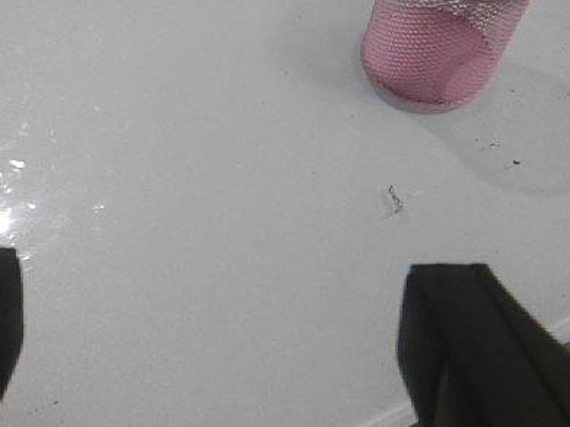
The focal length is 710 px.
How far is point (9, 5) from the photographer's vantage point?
17.90 inches

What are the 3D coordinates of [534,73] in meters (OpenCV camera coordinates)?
(0.154, -0.087, 0.453)

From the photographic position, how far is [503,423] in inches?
3.15

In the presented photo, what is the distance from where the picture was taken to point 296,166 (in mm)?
410

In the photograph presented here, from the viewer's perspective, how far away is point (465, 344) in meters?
0.092

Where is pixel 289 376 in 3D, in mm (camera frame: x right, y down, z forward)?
(2, 78, 355)

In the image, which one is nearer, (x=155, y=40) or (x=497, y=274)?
(x=497, y=274)

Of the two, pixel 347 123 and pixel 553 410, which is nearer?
pixel 553 410

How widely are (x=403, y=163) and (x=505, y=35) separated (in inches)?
3.46

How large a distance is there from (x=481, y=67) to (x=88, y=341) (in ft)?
0.848

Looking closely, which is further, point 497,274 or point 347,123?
point 347,123

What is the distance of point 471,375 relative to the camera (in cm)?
8.7

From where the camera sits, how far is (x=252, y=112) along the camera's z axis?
426 millimetres

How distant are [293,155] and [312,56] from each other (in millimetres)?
76

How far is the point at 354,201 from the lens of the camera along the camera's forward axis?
402mm

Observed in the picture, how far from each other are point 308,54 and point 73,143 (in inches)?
6.17

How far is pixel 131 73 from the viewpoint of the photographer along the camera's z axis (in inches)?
17.06

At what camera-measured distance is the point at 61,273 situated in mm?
370

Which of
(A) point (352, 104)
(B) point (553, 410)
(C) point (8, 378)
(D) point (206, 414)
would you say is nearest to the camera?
(B) point (553, 410)

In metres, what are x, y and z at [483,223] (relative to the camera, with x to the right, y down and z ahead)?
(0.107, 0.005, 0.402)

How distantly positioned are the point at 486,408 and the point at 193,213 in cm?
31.8

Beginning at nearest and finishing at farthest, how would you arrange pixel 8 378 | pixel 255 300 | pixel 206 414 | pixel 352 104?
pixel 8 378
pixel 206 414
pixel 255 300
pixel 352 104

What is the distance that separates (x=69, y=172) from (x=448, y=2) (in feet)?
0.732
